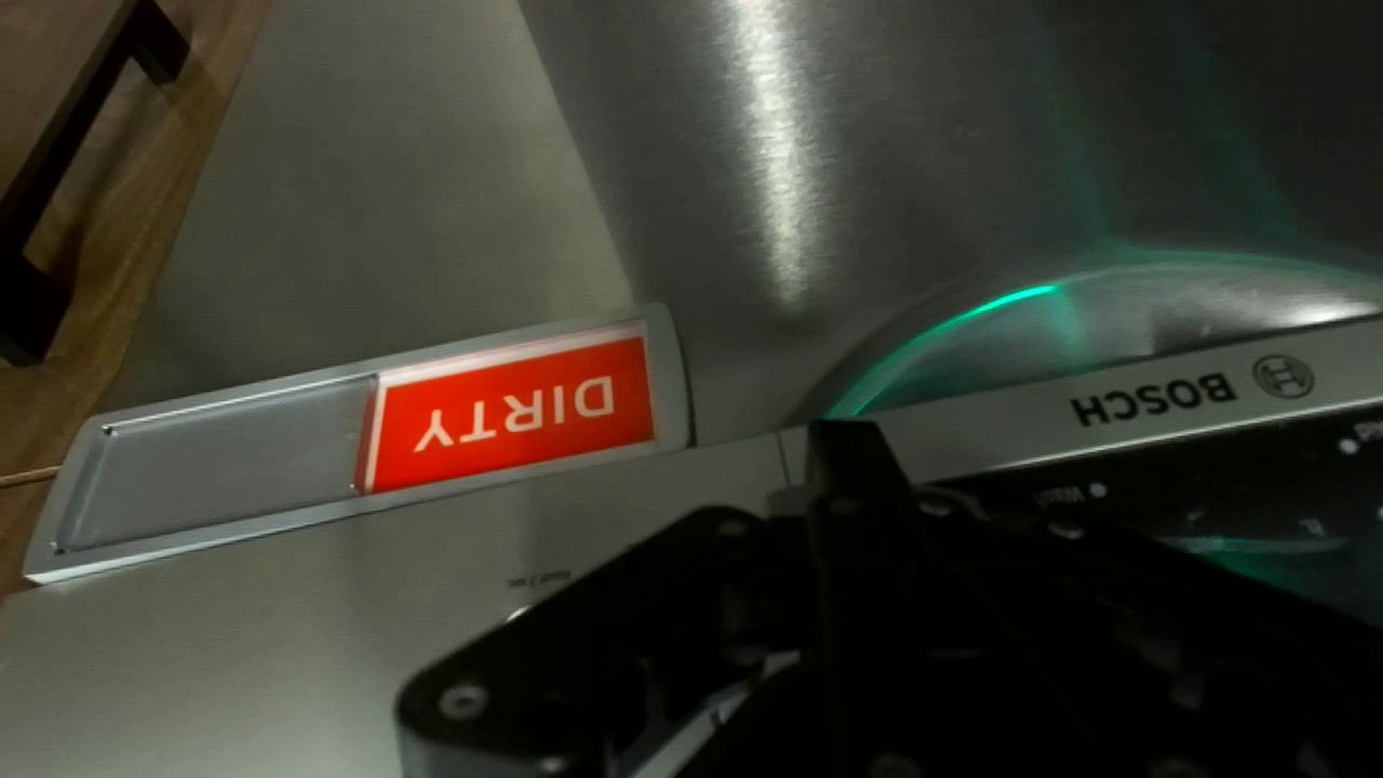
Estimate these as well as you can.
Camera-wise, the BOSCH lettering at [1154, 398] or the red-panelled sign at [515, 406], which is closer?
The BOSCH lettering

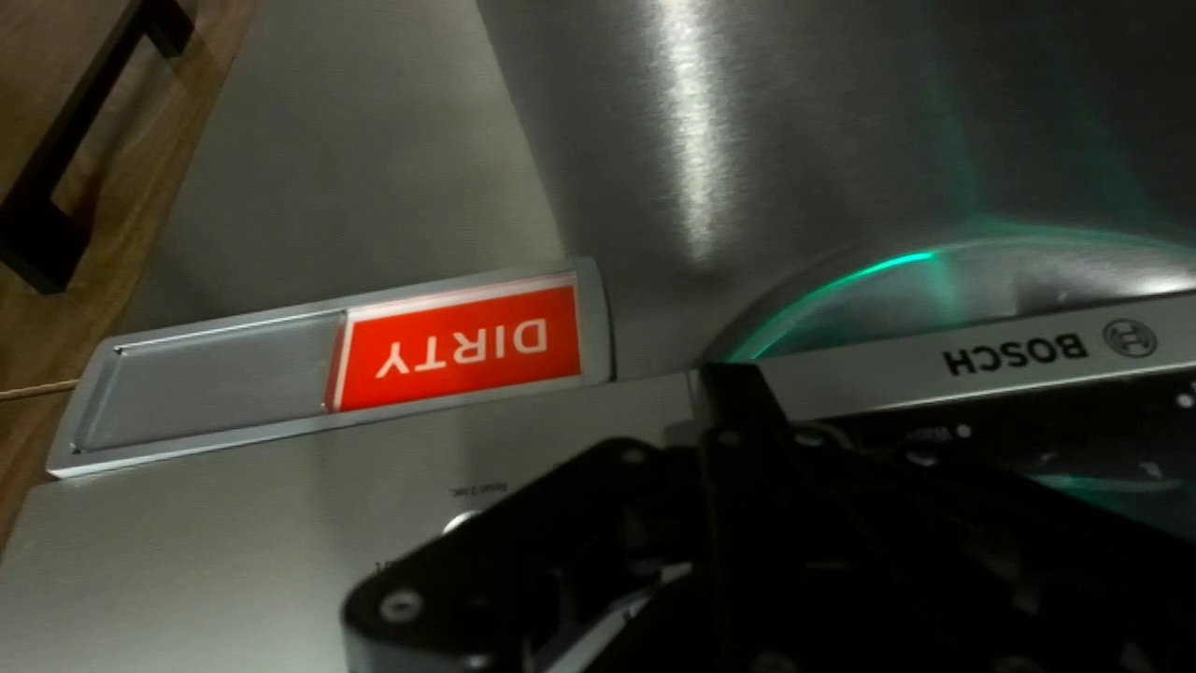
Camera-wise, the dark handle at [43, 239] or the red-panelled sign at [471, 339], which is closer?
The red-panelled sign

